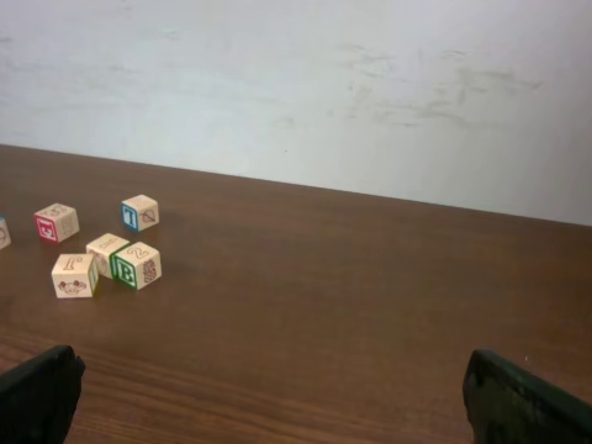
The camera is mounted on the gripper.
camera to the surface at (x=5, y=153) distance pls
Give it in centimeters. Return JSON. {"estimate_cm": 63.2}
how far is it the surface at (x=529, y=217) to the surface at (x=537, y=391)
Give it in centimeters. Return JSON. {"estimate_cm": 62.8}
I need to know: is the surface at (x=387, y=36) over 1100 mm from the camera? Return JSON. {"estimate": false}
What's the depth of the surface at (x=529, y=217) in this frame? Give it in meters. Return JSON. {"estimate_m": 0.621}
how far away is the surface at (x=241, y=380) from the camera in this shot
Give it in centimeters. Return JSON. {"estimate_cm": 30.0}
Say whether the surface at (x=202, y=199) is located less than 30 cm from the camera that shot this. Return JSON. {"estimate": false}
